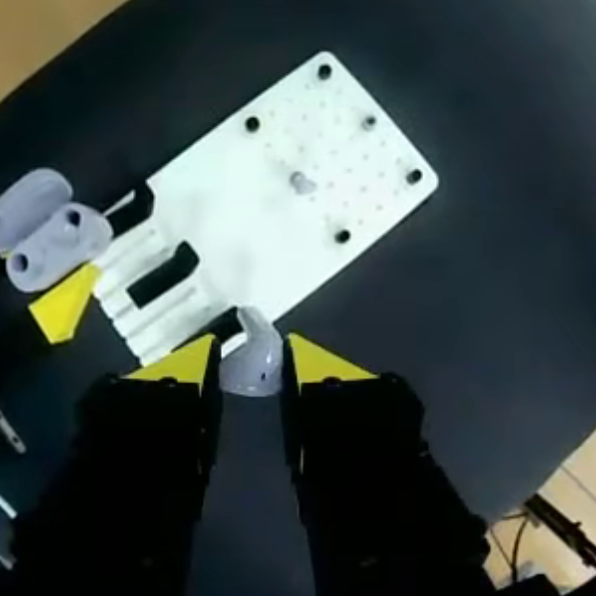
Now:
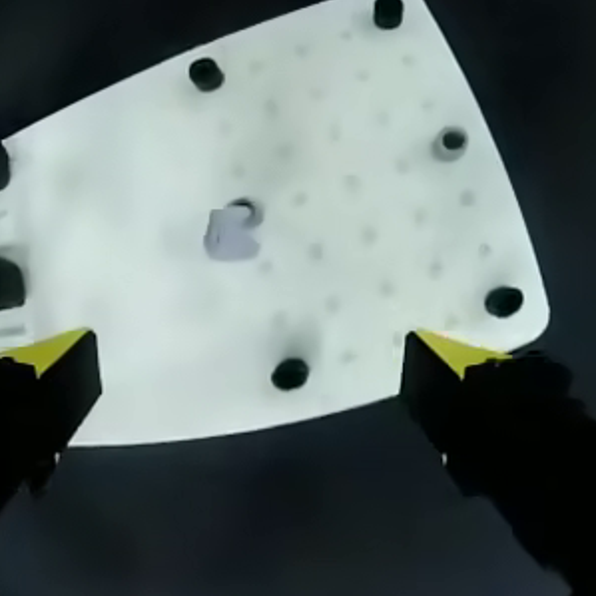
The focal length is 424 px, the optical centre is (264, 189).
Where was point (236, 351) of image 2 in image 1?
[315, 239]
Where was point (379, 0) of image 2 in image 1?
[319, 68]
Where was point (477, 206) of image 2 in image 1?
[388, 144]
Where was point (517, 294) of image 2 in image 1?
[418, 171]
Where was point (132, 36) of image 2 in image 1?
[191, 113]
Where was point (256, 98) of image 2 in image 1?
[278, 128]
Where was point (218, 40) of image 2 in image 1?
[246, 106]
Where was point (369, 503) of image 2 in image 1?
[401, 290]
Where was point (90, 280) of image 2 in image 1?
[229, 240]
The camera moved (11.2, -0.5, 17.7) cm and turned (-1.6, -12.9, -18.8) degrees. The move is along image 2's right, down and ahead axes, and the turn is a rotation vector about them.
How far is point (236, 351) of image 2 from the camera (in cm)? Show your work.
Same point in image 1: (315, 239)
Lens distortion: too large to triangulate
Depth ≈ 14.9 cm
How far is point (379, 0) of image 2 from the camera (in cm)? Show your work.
Same point in image 1: (319, 68)
Lens distortion: too large to triangulate
Depth ≈ 15.3 cm
